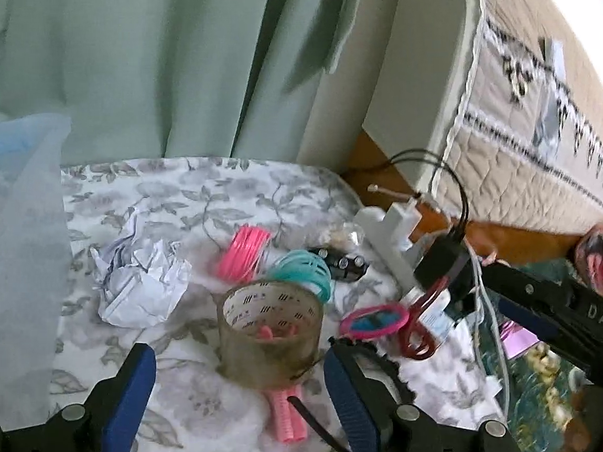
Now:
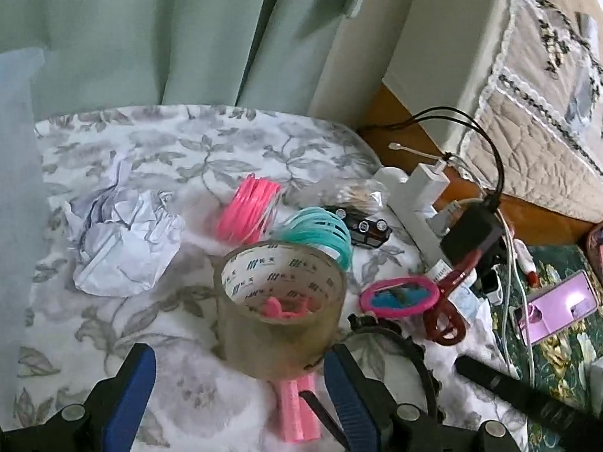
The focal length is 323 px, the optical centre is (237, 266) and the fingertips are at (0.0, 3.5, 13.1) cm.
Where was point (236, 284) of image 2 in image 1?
[235, 315]
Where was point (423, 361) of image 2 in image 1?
[398, 374]
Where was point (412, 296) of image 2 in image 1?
[386, 319]
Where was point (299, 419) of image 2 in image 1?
[289, 423]
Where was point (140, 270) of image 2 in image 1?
[156, 306]
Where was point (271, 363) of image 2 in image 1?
[265, 378]
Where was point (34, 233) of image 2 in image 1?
[58, 273]
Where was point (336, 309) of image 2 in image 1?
[316, 332]
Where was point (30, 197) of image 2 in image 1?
[58, 243]
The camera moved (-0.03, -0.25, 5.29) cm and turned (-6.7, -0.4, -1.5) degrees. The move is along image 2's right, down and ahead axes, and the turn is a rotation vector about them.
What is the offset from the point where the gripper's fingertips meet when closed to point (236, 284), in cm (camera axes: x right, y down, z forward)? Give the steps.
Same point in image 1: (235, 315)
Lens distortion: small
With the camera's turn undone = (235, 315) rotated by (6.7, 0.4, 1.5) degrees = (236, 277)
Shift in y = 277 - 284 = -7 px, too small to triangulate
Depth ≈ 22.9 cm
Right of the camera = (x - centre x) · depth / focal length = (236 - 237) · 22.9 / 323 = -0.1 cm
Down from the camera = (y - centre y) · depth / focal length = (284 - 266) · 22.9 / 323 = 1.3 cm
Offset = (right, down, depth) - fingertips = (-0.1, 1.3, 22.9) - (0.0, 3.5, 13.1) = (-0.1, -2.2, 9.8) cm
Is that point where the fingertips would close? no
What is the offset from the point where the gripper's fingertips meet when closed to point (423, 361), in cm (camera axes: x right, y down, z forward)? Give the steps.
Same point in image 1: (398, 374)
Lens distortion: too large to triangulate
Depth ≈ 23.0 cm
Right of the camera ≈ 15.7 cm
Down from the camera ≈ 7.9 cm
Offset = (right, down, depth) - fingertips = (15.7, 7.9, 23.0) - (0.0, 3.5, 13.1) = (15.7, 4.4, 9.9) cm
Is that point where the fingertips would close? no
